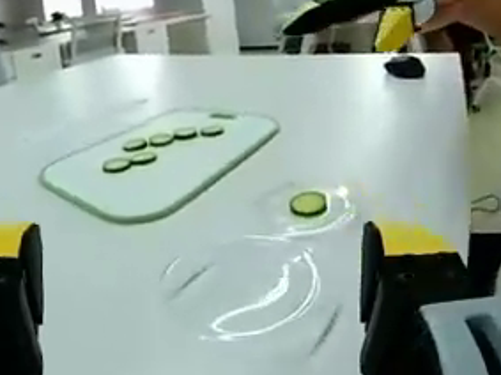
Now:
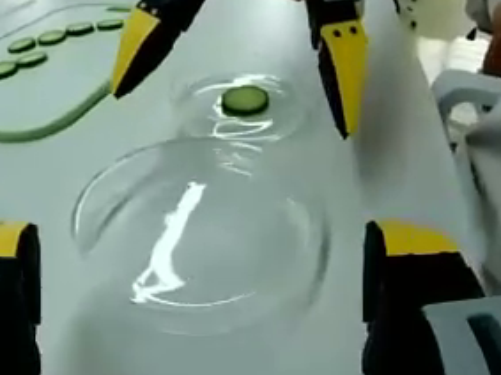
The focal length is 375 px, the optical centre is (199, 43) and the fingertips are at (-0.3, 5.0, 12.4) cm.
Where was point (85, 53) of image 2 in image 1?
[189, 156]
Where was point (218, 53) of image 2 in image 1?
[299, 162]
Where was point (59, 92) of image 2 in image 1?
[165, 187]
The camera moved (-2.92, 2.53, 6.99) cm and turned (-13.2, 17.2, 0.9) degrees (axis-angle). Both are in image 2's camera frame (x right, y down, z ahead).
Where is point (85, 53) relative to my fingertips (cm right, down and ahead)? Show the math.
Same point in image 1: (189, 156)
Lens distortion: too large to triangulate
Estimated depth: about 35.1 cm
Right of the camera: about -10.9 cm
Down from the camera: about 1.0 cm
From the fingertips = (right, down, depth) - fingertips = (-10.9, 1.0, 35.1) - (-0.3, 5.0, 12.4) = (-10.6, -4.0, 22.7) cm
Would closing now pinch that exact spot? no
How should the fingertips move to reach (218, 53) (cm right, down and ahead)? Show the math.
Same point in image 1: (299, 162)
Lens distortion: too large to triangulate
Estimated depth: about 34.6 cm
Right of the camera = (x - centre x) * depth / focal length = (218 - 199) * 34.6 / 375 = 1.8 cm
Down from the camera = (y - centre y) * depth / focal length = (53 - 43) * 34.6 / 375 = 0.9 cm
From the fingertips = (right, down, depth) - fingertips = (1.8, 0.9, 34.6) - (-0.3, 5.0, 12.4) = (2.1, -4.1, 22.2) cm
Would closing now pinch that exact spot? no
